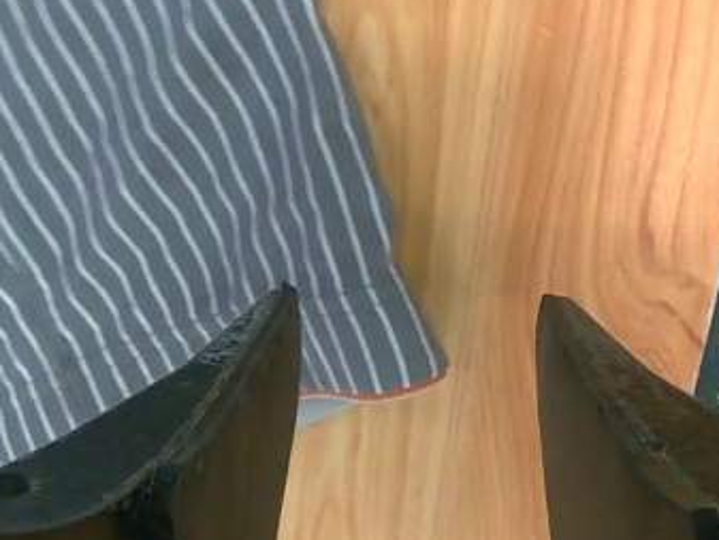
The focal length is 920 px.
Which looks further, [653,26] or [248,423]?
[653,26]

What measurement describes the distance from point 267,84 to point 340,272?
0.044 m

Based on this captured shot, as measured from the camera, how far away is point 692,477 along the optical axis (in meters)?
0.078

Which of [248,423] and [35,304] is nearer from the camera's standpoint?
[248,423]

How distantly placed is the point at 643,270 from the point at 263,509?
4.38 inches

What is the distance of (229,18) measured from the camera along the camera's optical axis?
0.191 meters

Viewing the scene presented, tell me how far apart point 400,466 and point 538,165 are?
0.270 ft

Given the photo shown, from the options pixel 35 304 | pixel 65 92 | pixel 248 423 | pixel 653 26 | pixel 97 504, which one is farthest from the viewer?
pixel 35 304

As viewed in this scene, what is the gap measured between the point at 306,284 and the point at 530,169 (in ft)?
0.186

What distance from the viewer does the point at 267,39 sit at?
19.2 cm

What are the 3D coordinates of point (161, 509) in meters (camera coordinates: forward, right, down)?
(0.073, -0.015, 0.018)

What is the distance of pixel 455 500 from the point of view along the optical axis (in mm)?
228

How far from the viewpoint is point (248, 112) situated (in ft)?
0.650

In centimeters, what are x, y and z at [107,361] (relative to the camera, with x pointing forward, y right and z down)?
(22.9, -6.0, 2.2)

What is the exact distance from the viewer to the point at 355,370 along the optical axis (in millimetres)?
217

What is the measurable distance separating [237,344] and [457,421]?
114 mm

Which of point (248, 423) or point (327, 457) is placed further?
point (327, 457)

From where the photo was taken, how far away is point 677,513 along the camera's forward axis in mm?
69

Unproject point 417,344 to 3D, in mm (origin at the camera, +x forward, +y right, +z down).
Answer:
(212, 13, 17)

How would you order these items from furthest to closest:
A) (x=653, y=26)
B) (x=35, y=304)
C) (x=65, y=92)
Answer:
(x=35, y=304), (x=65, y=92), (x=653, y=26)

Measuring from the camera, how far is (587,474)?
0.340ft

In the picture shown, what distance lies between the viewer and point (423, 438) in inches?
8.78

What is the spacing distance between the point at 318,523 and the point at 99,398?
63 millimetres
